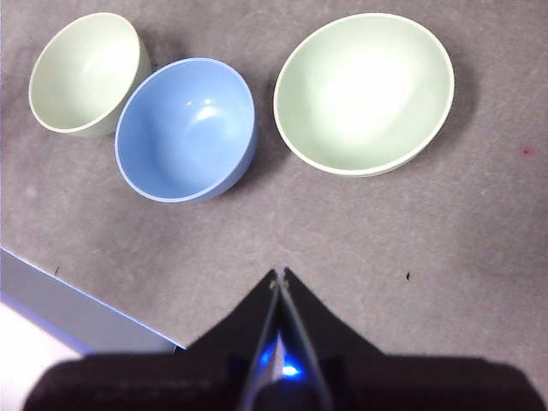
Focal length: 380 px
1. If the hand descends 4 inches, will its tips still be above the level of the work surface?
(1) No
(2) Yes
(2) Yes
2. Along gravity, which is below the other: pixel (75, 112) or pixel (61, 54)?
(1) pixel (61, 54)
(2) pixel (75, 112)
(2) pixel (75, 112)
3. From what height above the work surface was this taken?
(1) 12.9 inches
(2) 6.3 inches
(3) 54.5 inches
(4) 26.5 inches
(1) 12.9 inches
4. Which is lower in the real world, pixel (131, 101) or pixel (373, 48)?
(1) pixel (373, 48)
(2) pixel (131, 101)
(1) pixel (373, 48)
